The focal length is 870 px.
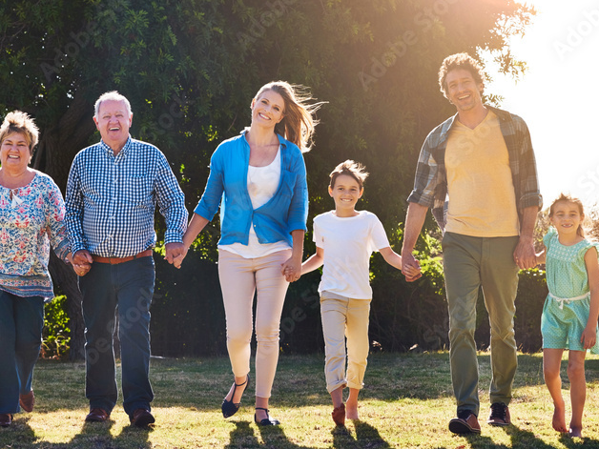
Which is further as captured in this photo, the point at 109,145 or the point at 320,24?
the point at 320,24

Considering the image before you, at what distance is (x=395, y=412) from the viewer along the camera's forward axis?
6806 millimetres

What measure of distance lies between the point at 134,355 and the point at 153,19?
5.87 metres

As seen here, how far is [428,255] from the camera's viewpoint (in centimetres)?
1810

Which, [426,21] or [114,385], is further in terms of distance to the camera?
[426,21]

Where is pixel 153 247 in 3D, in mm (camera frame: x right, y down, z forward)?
(-1054, 163, 6366)

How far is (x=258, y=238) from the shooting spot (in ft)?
19.6

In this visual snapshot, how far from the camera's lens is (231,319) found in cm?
609

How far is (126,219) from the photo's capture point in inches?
240

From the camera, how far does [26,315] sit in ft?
20.5

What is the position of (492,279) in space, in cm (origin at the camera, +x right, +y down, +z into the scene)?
(129, 37, 579)

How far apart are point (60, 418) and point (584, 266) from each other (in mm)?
3793

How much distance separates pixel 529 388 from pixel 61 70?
7.54 meters

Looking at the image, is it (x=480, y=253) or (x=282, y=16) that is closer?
(x=480, y=253)

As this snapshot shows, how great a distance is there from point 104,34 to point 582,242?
23.6 ft

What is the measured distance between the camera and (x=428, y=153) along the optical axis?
6140mm

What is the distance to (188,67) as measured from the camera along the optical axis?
10913 mm

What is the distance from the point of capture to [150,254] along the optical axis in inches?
244

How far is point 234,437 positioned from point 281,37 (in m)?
7.86

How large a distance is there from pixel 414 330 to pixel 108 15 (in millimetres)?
8227

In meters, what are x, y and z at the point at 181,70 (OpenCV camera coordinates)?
(-1.46, -1.92, 10.86)
